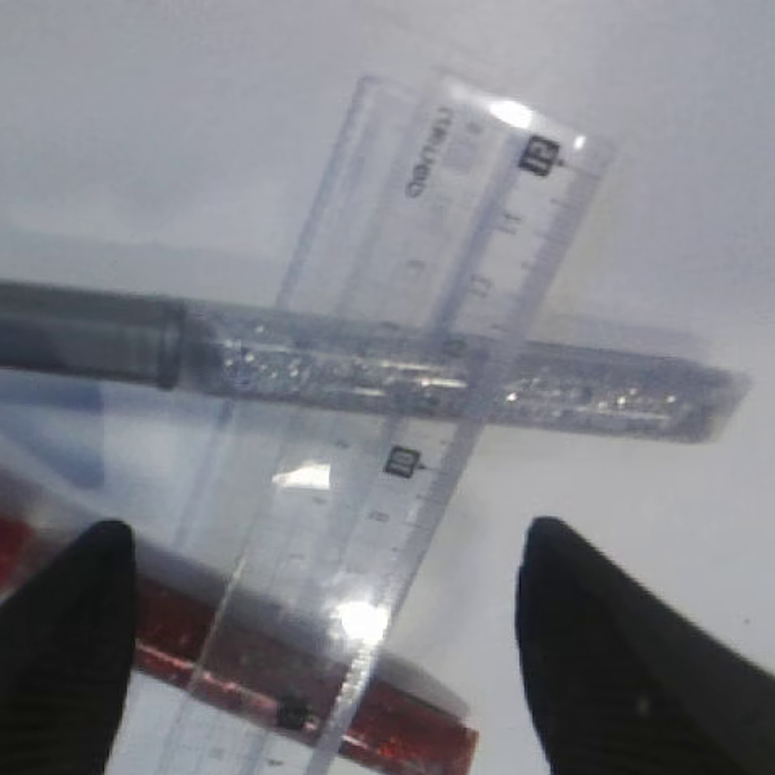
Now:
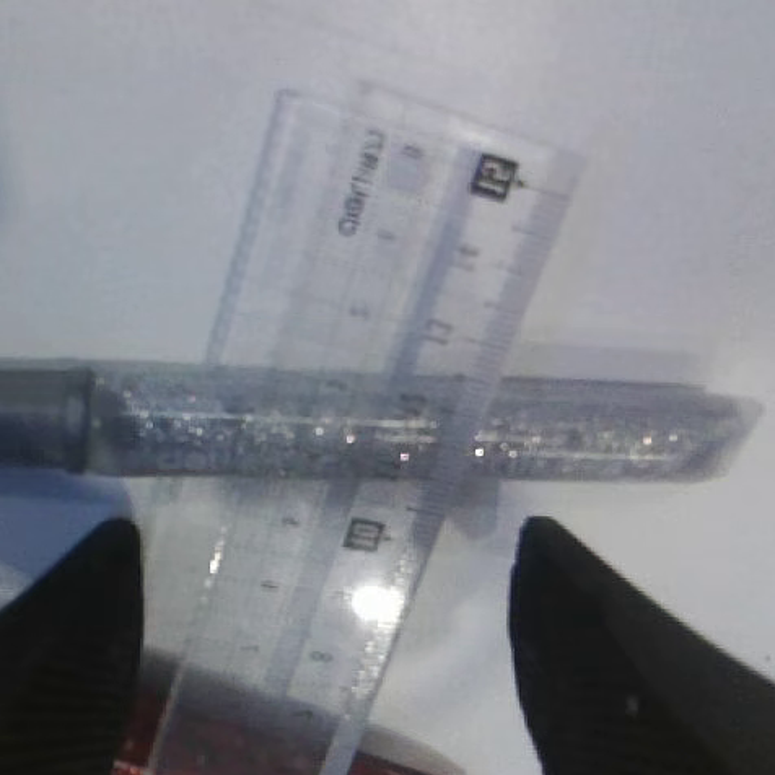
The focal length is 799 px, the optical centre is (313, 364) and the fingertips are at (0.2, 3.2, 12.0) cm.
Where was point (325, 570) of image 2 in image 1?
[365, 490]
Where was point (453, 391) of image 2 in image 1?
[488, 339]
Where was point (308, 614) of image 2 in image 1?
[347, 530]
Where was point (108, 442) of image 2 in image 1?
[196, 364]
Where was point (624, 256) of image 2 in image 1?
[643, 236]
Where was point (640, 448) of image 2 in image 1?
[643, 407]
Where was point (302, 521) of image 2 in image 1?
[350, 445]
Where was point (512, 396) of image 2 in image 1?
[537, 353]
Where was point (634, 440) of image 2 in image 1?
[638, 399]
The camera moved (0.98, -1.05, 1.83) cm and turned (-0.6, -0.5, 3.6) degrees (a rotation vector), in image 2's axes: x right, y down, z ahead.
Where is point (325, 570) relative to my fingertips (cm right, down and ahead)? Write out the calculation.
Same point in image 1: (365, 490)
Lens distortion: small
Corrected for the turn = (365, 490) rotated by (0.6, 0.5, -3.6) degrees = (379, 478)
Shift in y = 478 - 570 = -92 px
Pixels from centre = 478 - 364 = 114 px
Depth = (focal length · move down - pixels from centre · move ahead) / shift = (799 · (-1.05) - 114 · 1.83) / (-92) = (-838.95 - 208.62) / (-92) = -1047.57 / (-92) = 11.4 cm
Right of the camera = (x - centre x) · depth / focal length = (325 - 313) · 11.4 / 799 = 0.2 cm
Down from the camera = (y - centre y) · depth / focal length = (570 - 364) · 11.4 / 799 = 2.9 cm
From the fingertips = (right, down, depth) - fingertips = (0.2, 2.9, 11.4) - (0.2, 3.2, 12.0) = (0.0, -0.3, -0.6) cm
Between the fingers? yes
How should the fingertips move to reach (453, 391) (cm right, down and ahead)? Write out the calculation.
Same point in image 1: (488, 339)
Lens distortion: small
Corrected for the turn = (488, 339) rotated by (0.6, 0.5, -3.6) degrees = (493, 319)
Shift in y = 319 - 391 = -72 px
Pixels from centre = 319 - 364 = -45 px
Depth = (focal length · move down - pixels from centre · move ahead) / shift = (799 · (-1.05) - (-45) · 1.83) / (-72) = (-838.95 - (-82.35)) / (-72) = -756.6 / (-72) = 10.5 cm
Right of the camera = (x - centre x) · depth / focal length = (453 - 313) · 10.5 / 799 = 1.8 cm
Down from the camera = (y - centre y) · depth / focal length = (391 - 364) · 10.5 / 799 = 0.4 cm
From the fingertips = (right, down, depth) - fingertips = (1.8, 0.4, 10.5) - (0.2, 3.2, 12.0) = (1.6, -2.8, -1.5) cm
Between the fingers? no
